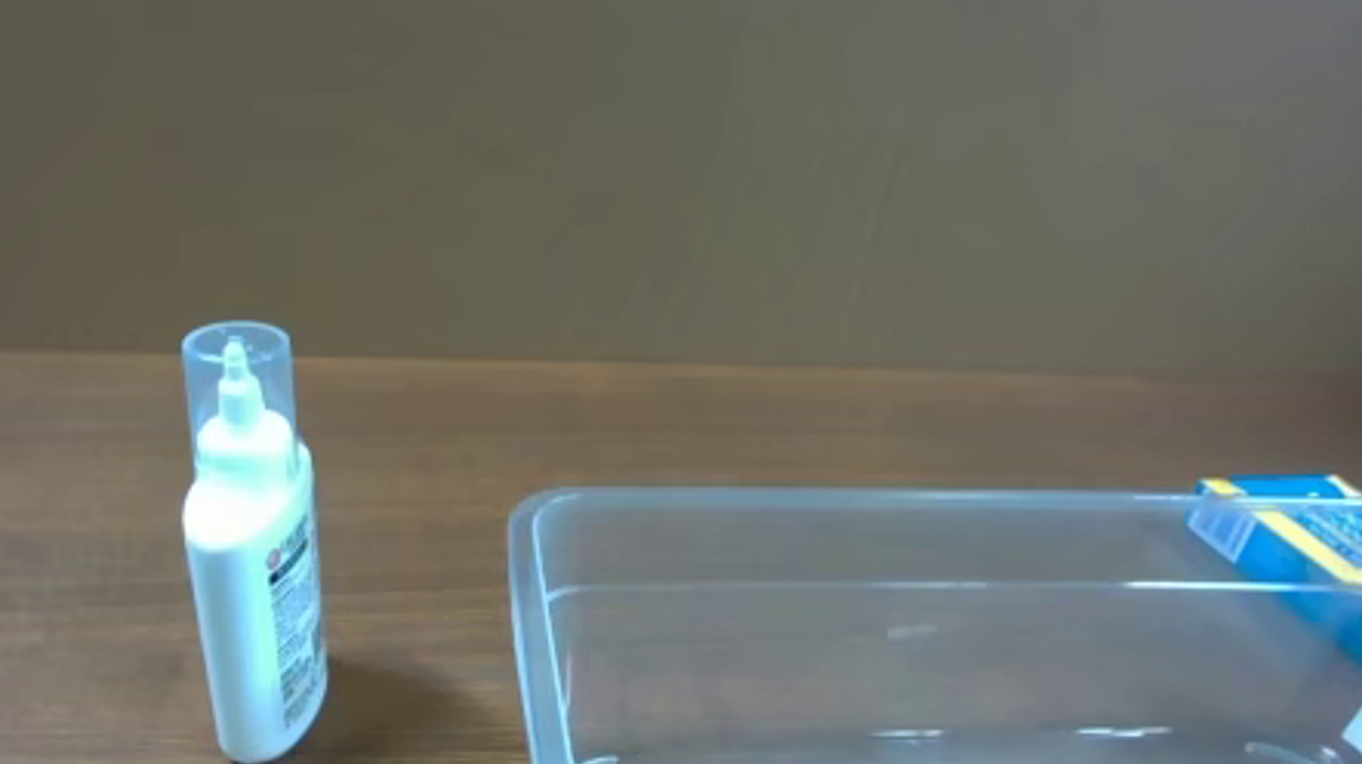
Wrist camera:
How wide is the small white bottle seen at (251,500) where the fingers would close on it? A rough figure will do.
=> 4 cm
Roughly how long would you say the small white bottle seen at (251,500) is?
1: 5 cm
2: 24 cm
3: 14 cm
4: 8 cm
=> 3: 14 cm
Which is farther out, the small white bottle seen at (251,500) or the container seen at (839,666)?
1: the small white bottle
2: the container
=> 2: the container
